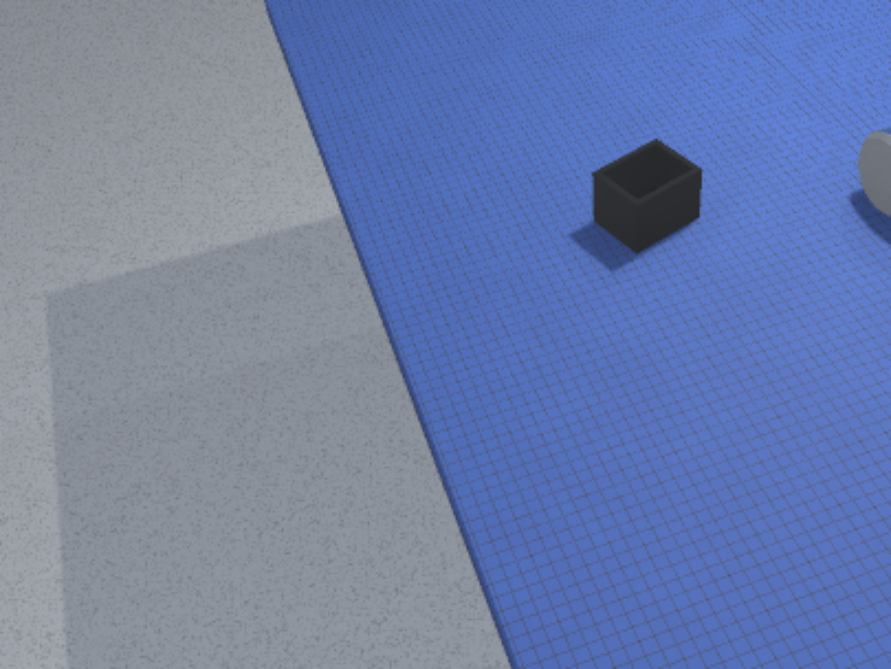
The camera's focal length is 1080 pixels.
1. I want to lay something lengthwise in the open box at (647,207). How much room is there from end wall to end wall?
6.0 cm.
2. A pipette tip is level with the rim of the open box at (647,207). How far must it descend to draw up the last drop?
4.7 cm.
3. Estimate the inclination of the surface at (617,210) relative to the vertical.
0°.
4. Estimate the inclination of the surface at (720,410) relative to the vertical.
90°.
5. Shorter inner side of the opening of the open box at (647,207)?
4.6 cm.
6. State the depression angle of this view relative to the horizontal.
46°.
